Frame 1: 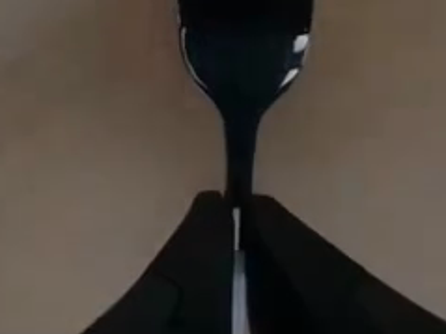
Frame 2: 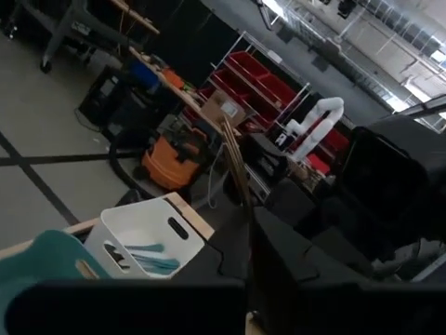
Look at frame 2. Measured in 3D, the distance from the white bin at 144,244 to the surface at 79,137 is 224.7 cm.
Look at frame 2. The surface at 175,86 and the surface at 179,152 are 71.6 cm apart.
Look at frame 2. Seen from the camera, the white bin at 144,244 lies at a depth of 58.8 cm.
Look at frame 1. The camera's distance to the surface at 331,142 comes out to 12.0 cm.
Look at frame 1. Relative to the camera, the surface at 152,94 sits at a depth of 11.2 cm.
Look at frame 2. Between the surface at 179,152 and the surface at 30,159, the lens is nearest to the surface at 30,159.
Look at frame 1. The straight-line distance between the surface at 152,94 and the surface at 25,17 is 2.7 cm.
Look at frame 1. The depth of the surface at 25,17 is 10.3 cm.
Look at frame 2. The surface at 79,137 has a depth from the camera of 253.3 cm.
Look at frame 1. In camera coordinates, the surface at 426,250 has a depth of 13.5 cm.
